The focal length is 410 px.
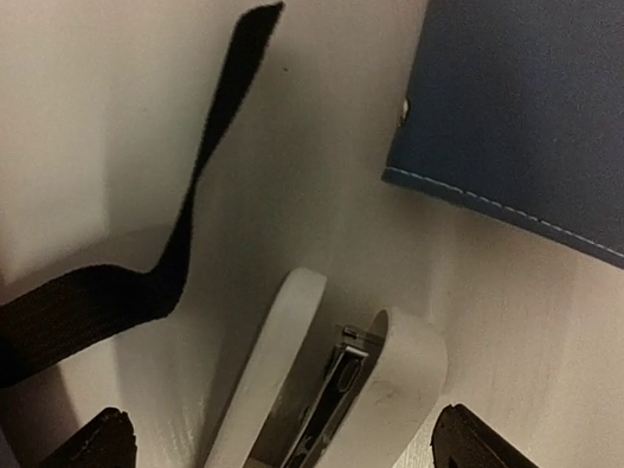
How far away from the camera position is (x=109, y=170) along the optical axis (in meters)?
0.107

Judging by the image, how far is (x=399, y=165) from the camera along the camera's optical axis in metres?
0.086

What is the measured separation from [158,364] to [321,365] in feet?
0.161

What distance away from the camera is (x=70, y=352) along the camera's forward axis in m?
0.111

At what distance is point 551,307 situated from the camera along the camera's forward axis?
98 millimetres

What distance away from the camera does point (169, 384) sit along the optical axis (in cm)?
11.3

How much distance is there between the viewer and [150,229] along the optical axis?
4.23 inches

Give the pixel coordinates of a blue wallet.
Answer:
[545,83]

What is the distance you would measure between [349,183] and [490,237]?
39 mm

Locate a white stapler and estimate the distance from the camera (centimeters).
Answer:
(409, 373), 8.0 centimeters

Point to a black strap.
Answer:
(96,302)

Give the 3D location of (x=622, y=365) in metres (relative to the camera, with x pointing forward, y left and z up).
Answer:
(0.097, -0.097, -0.041)

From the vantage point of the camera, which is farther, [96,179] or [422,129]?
[96,179]

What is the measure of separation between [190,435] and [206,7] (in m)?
0.128

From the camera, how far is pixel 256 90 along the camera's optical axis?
10.0 centimetres

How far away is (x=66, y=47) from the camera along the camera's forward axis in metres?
0.105

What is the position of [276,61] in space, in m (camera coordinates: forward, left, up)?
(0.099, 0.009, 0.045)

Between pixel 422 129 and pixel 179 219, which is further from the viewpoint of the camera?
pixel 179 219
